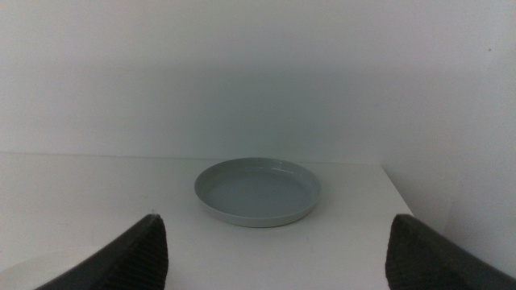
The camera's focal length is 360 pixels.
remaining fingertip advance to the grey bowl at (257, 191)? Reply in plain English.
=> The grey bowl at (257, 191) is 0.397 m ahead.
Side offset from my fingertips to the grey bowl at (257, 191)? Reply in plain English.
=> 0.006 m left, roughly.
